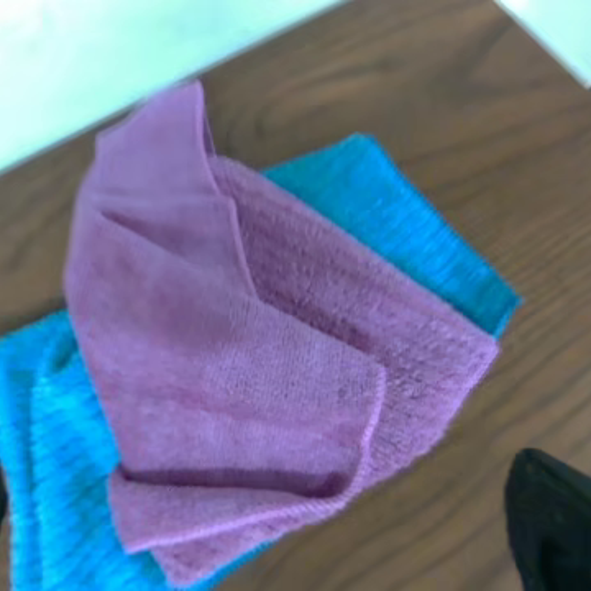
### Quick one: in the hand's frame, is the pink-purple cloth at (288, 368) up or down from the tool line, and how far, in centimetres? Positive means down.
4.7

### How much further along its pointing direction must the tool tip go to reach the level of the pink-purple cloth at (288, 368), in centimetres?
11.4

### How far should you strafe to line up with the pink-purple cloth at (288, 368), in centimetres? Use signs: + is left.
-1.6

